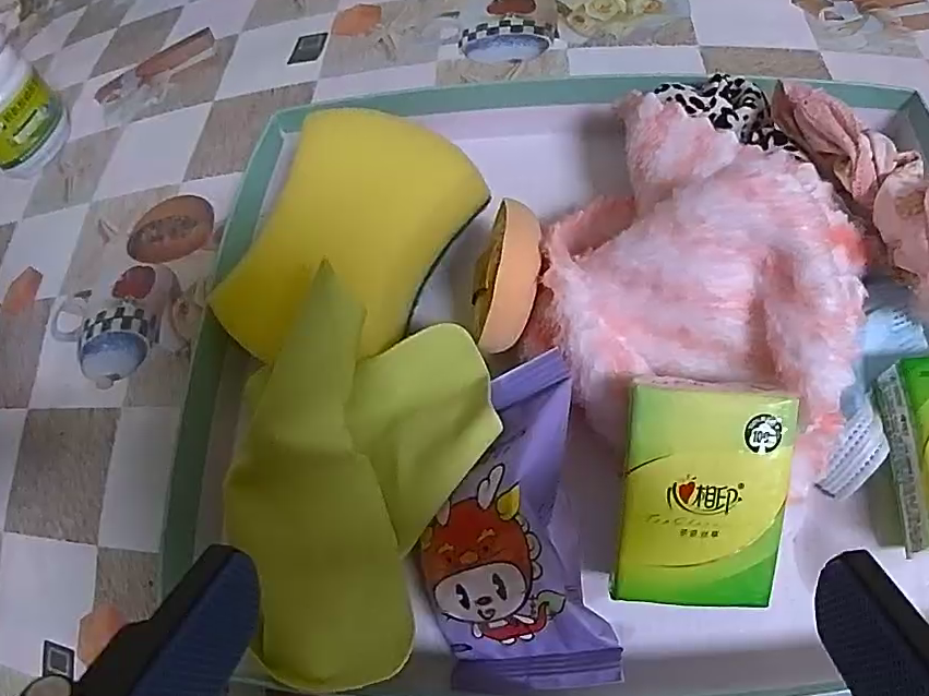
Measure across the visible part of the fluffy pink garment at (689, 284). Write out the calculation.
Actual size ~ 9.9 cm
Endpoints: (543, 244), (857, 331)
Size in pixels = sqrt((857 - 543)**2 + (331 - 244)**2) = 326 px
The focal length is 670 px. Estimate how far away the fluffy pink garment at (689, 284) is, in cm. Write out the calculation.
Distance from the camera = focal length * actual size / size in pixels = 670 * 9.9 / 326 = 20.3 cm
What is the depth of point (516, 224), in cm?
20.9
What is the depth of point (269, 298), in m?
0.222
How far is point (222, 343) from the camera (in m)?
0.239
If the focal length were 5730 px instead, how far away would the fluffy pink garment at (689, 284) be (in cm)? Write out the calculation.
Distance from the camera = focal length * actual size / size in pixels = 5730 * 9.9 / 326 = 174.0 cm
